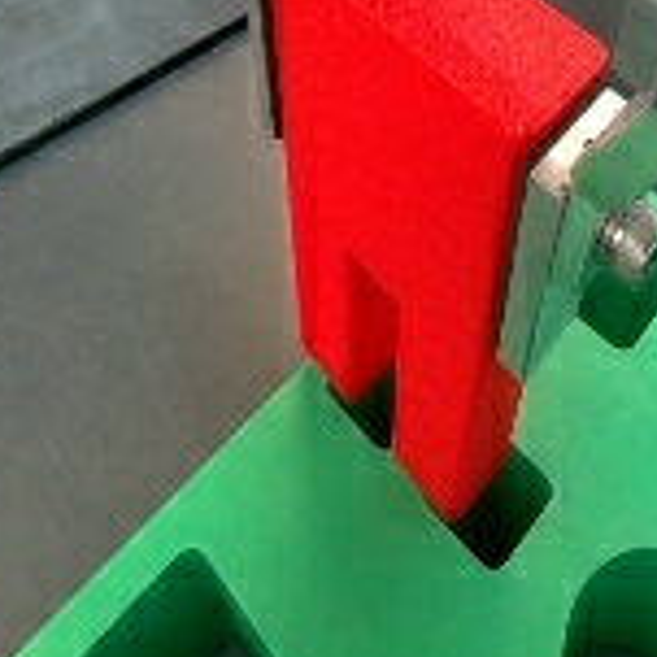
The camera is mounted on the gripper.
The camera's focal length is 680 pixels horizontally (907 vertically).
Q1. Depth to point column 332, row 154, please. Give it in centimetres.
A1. 14.3cm

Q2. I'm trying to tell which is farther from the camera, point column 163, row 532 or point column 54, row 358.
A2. Point column 54, row 358

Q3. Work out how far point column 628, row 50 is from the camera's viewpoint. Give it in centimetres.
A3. 9.6cm

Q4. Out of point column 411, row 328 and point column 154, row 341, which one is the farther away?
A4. Point column 154, row 341

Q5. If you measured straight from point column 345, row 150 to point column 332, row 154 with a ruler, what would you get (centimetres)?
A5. 0.5cm

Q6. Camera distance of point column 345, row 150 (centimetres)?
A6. 13.9cm

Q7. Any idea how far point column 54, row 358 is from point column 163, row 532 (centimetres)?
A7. 12.7cm

